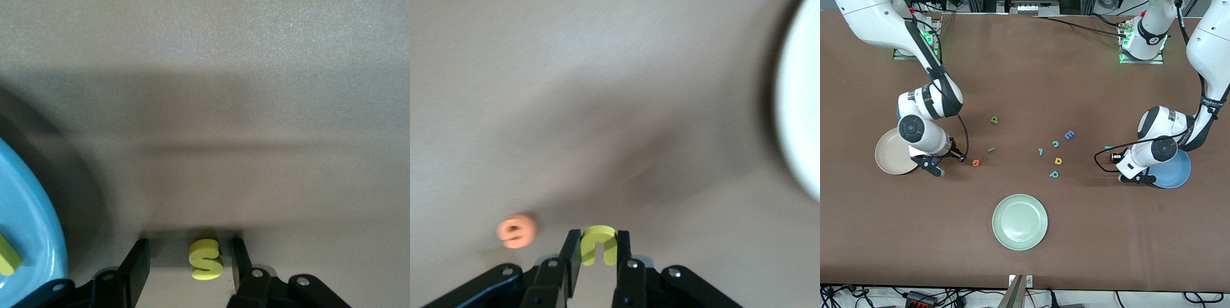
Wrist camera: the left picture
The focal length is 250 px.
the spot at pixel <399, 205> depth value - 14.3 centimeters
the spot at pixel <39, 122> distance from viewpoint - 12.5 centimeters
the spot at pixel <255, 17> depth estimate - 11.0 centimeters
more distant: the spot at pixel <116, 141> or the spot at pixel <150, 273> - the spot at pixel <150, 273>
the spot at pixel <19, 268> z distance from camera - 14.8 centimeters
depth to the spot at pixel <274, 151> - 13.2 centimeters
